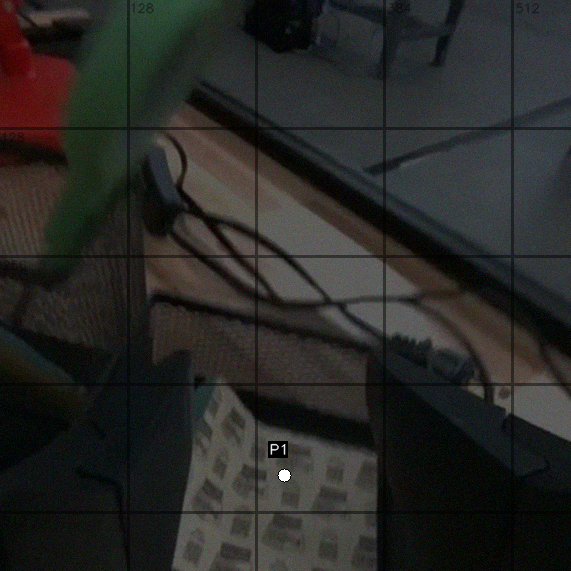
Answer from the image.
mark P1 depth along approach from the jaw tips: 5.1 centimeters
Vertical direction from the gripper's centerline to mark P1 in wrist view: Down
